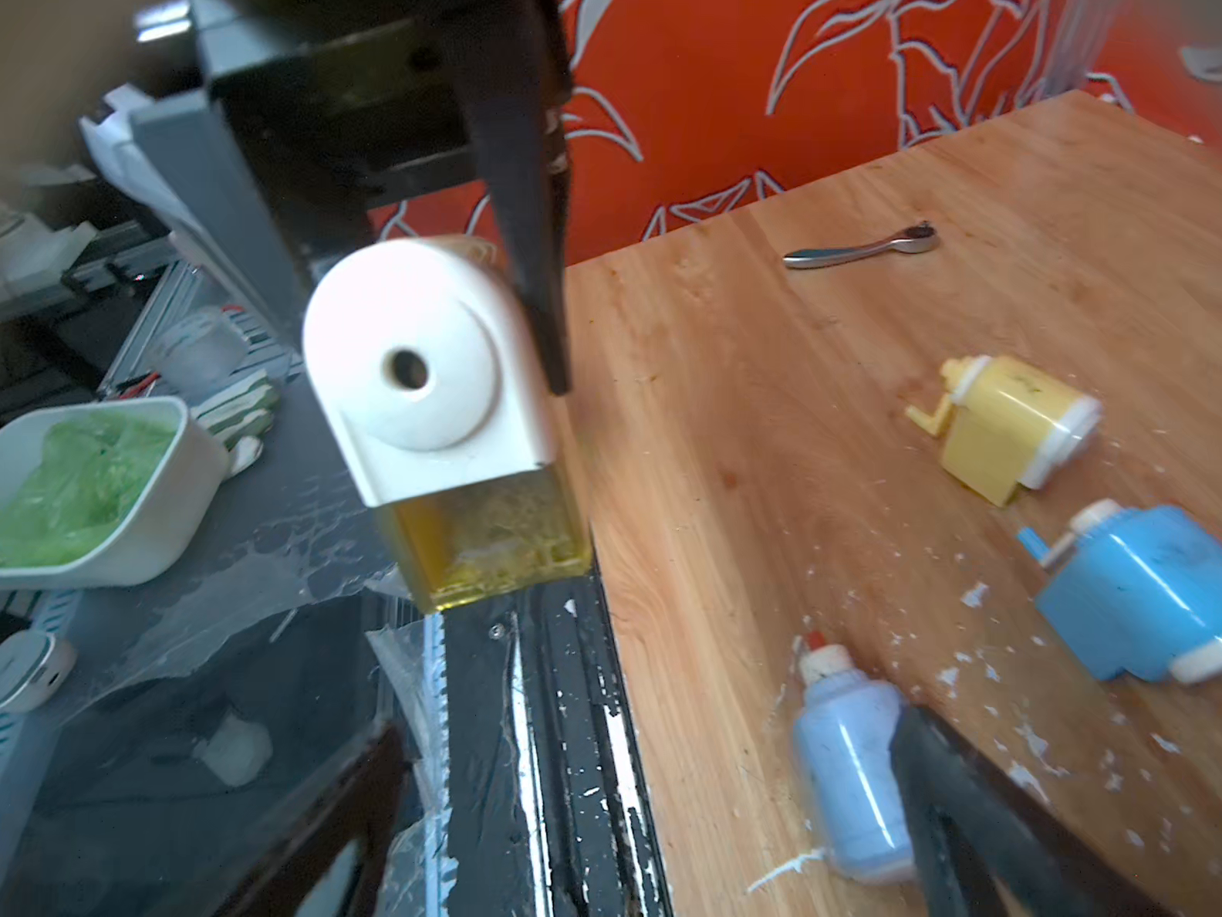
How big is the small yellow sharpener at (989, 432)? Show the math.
Real size ~ 8.5 cm
Endpoints: (955, 475), (1041, 370)
Apparent size = sqrt((1041 - 955)**2 + (475 - 370)**2) = 136 px
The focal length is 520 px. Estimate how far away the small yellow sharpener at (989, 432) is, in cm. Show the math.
Distance from the camera = focal length * real size / apparent size = 520 * 8.5 / 136 = 32.5 cm
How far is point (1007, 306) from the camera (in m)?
0.47
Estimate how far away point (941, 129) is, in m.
0.70
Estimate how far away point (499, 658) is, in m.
0.36
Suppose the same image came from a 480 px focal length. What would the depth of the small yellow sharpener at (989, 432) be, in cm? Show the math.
Distance from the camera = focal length * real size / apparent size = 480 * 8.5 / 136 = 30.0 cm
